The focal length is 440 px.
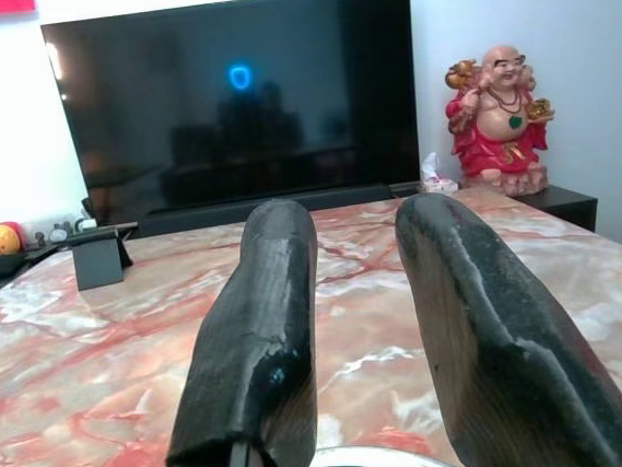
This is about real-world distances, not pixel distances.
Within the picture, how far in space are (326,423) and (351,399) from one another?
3.0cm

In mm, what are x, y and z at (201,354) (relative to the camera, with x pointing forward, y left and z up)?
(66, 17, -18)

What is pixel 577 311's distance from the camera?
410 millimetres

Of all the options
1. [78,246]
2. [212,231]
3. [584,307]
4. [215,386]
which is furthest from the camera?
[212,231]

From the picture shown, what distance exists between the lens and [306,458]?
3.06 inches

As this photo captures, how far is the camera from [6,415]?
1.232ft

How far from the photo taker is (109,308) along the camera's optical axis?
0.567 m

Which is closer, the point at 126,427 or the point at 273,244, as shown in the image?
the point at 273,244

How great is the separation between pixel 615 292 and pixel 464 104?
3.444 ft

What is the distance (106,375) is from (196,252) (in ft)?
1.183

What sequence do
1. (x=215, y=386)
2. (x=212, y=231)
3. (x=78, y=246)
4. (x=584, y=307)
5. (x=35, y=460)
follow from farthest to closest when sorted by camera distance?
(x=212, y=231)
(x=78, y=246)
(x=584, y=307)
(x=35, y=460)
(x=215, y=386)

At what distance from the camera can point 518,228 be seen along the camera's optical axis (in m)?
0.649

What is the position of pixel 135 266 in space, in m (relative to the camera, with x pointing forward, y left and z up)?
(0.727, 0.297, -0.055)

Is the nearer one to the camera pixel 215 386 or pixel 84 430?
pixel 215 386

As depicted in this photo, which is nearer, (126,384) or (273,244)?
(273,244)

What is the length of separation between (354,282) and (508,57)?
1182mm

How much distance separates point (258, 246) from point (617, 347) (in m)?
0.387

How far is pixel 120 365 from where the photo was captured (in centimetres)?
42.7

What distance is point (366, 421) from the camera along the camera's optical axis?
0.306m

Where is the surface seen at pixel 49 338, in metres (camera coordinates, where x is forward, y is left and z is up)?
(0.509, 0.310, -0.124)

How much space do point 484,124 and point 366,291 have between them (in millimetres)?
1087

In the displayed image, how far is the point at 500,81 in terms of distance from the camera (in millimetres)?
1372

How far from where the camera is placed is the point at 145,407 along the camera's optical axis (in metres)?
0.358
